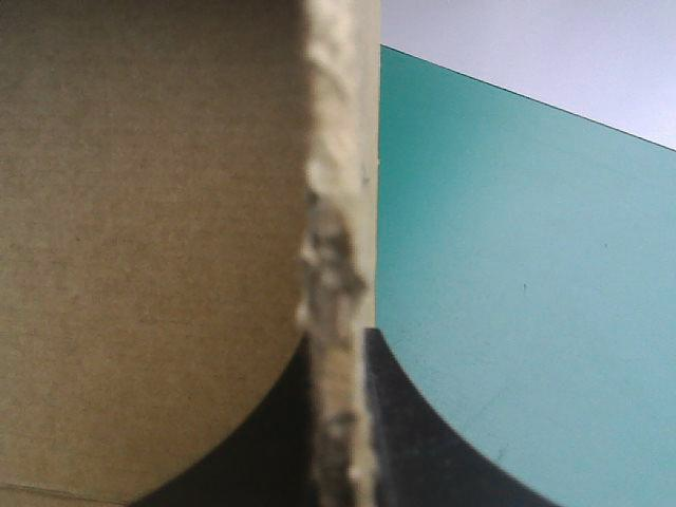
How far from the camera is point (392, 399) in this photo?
0.09 metres

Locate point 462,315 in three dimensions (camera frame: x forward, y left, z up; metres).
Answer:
(0.472, -0.113, -0.078)

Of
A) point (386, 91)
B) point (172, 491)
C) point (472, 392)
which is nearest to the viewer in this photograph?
point (172, 491)

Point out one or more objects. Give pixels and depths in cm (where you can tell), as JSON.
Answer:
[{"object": "teal-green cover", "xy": [528, 275], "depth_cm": 48.7}, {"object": "box", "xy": [149, 211]}]

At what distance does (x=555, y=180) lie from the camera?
537 mm

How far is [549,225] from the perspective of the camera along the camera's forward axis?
1.678 ft

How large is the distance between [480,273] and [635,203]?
6.79 inches

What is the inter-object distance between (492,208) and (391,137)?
0.453 ft

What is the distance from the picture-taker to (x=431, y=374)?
447mm

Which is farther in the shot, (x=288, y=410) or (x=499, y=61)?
(x=499, y=61)

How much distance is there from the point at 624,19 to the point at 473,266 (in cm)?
39.2

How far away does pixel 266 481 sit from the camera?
0.209ft

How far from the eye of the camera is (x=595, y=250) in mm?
494

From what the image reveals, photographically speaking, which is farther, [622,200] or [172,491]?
[622,200]

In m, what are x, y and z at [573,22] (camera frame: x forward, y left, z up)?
(0.645, -0.289, 0.253)

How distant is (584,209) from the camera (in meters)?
0.52

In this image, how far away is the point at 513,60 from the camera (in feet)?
2.04

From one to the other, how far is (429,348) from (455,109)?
0.928 feet
